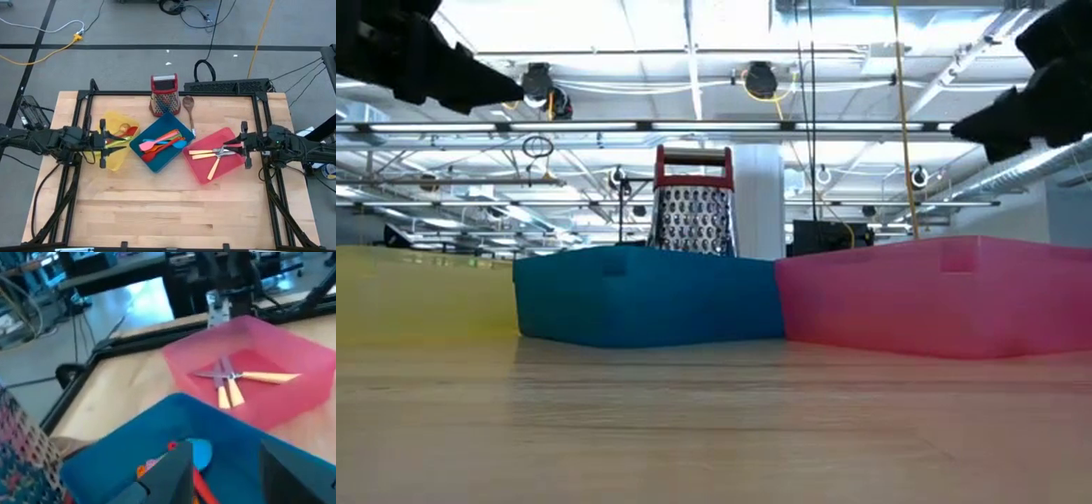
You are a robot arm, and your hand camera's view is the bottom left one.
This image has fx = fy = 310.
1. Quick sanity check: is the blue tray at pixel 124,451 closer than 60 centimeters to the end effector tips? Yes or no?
Yes
